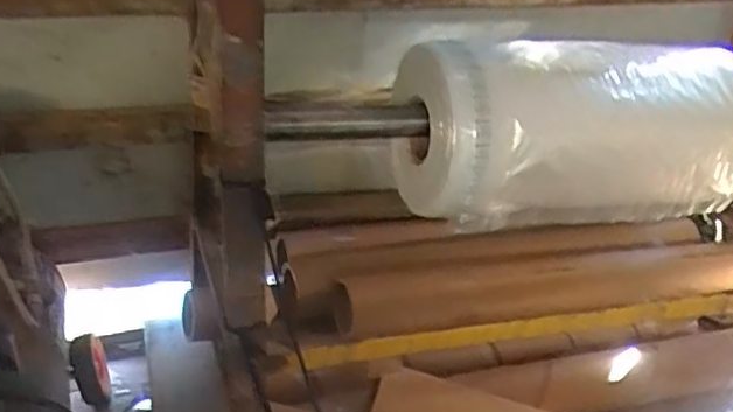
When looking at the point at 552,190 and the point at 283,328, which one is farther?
the point at 283,328

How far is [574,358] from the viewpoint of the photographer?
1.171 metres

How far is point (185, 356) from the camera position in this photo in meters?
1.233

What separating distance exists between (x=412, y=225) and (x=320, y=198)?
17.1 cm

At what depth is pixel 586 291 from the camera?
3.848 ft

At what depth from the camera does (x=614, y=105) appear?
3.165 feet

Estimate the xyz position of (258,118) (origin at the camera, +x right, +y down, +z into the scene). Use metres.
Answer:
(-0.122, -0.099, 0.809)

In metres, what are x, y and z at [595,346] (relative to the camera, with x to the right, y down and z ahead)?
(0.379, 0.231, 1.185)

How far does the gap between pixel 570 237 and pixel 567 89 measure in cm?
42.3

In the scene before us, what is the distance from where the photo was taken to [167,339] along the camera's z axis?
125.5 centimetres

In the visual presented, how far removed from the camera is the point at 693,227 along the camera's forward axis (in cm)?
149.1

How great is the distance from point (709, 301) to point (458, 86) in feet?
1.658

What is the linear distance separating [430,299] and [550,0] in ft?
1.740

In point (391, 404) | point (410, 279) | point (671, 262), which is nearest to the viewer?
point (391, 404)

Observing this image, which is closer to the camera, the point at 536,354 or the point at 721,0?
the point at 536,354

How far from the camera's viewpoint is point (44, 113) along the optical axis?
1068 mm

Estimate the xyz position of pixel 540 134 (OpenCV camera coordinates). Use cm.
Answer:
(22.7, -9.3, 93.6)

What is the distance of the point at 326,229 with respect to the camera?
128.1 cm

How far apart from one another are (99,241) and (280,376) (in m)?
0.492

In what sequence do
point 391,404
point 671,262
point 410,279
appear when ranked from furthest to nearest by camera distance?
point 671,262, point 410,279, point 391,404

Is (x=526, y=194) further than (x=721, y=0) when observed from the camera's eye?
No

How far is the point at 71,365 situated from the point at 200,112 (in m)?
0.549

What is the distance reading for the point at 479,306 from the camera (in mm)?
1120
